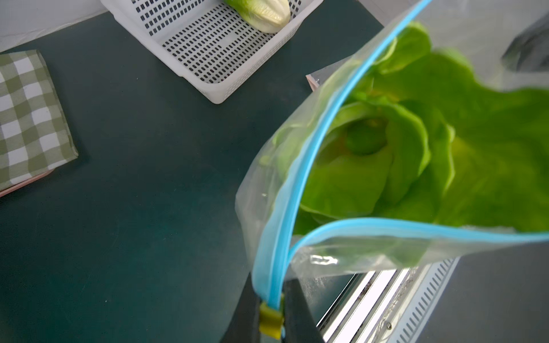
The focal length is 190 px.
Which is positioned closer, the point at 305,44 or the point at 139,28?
the point at 139,28

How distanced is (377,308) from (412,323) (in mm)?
71

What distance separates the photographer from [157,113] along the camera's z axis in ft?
1.222

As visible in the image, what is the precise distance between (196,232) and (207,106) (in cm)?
23.0

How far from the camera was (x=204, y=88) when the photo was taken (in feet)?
0.947

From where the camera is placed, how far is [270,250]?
0.225ft

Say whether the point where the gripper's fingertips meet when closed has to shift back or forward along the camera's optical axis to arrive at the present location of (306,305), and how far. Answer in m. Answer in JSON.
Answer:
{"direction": "back", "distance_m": 0.027}

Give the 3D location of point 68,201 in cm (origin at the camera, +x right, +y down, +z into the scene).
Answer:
(-32.6, 5.5, 30.8)

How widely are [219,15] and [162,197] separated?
0.407 m

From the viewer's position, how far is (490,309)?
38.1cm

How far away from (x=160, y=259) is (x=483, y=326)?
60.8cm

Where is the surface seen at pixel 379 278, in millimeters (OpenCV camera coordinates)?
(204, 199, 363)

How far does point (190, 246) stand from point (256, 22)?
46.4 centimetres

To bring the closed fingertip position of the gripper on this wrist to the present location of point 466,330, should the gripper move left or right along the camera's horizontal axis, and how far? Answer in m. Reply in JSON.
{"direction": "right", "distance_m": 0.368}

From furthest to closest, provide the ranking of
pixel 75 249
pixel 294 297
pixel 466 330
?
pixel 466 330 → pixel 75 249 → pixel 294 297

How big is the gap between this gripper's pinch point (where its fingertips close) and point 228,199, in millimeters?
269

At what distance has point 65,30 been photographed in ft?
1.265

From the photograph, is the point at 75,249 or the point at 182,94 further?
the point at 182,94

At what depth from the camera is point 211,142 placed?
0.376 m

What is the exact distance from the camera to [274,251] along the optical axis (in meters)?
0.068

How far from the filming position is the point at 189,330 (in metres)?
0.292

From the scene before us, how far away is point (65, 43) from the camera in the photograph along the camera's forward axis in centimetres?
37.8

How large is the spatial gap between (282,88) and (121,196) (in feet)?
1.205

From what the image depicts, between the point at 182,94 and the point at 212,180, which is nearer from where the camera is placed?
the point at 212,180

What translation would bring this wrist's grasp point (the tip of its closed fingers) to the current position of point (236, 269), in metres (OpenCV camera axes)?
(-0.058, 0.113, 0.230)

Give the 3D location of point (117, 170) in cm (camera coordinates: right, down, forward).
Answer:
(-26.6, 0.8, 33.3)

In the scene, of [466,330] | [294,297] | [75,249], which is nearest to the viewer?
[294,297]
